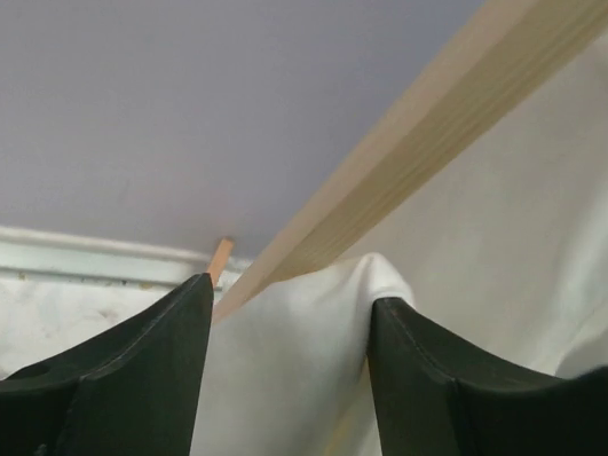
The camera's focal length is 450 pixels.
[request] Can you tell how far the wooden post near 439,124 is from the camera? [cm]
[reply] Approximately 9.4 cm.
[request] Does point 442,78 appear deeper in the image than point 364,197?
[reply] no
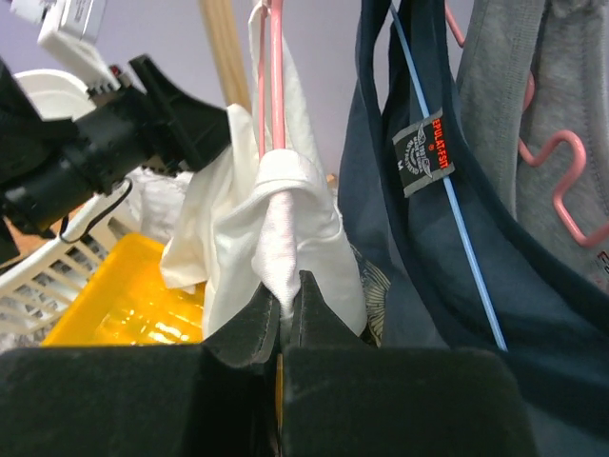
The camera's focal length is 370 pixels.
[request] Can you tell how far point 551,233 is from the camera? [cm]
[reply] Approximately 18.2 cm.
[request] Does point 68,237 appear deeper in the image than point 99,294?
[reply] no
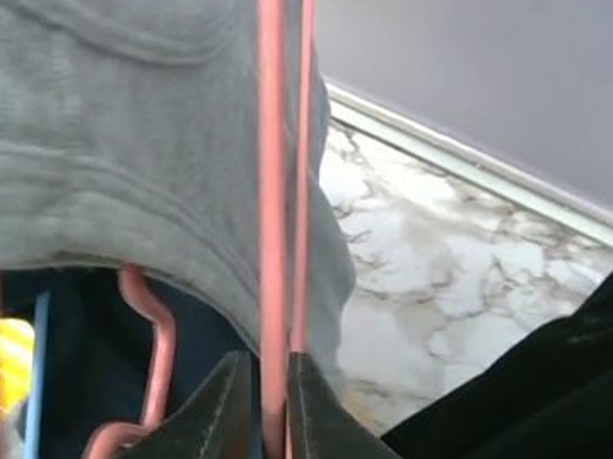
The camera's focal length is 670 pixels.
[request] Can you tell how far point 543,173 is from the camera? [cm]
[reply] Approximately 59.9 cm.
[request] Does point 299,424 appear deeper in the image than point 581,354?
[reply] no
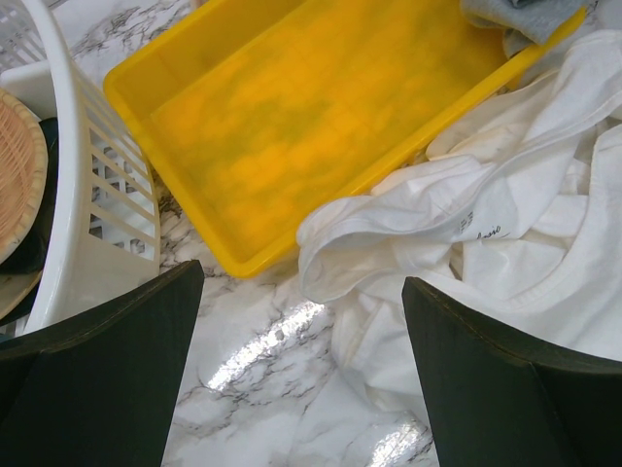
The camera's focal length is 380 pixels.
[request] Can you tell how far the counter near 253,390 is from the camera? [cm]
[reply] Approximately 33.3 cm.
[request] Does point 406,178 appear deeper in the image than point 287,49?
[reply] no
